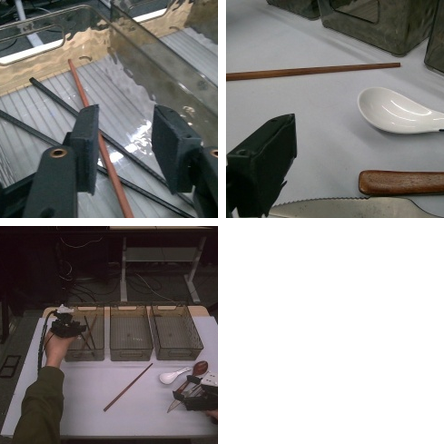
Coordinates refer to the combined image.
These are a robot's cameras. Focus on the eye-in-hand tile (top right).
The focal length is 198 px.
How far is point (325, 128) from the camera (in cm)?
17.0
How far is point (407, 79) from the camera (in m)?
0.203
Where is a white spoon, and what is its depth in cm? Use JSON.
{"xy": [400, 111], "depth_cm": 16.5}
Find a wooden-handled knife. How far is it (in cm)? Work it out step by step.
Position in the image: (417, 181)
Opposite edges: (418, 172), (418, 192)
Size in pixels = 192 - 172 = 20 px
Real size ~ 1.3 cm
Distance from the camera = focal length * real size / size in pixels = 198 * 1.3 / 20 = 12.9 cm
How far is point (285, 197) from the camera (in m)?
0.133
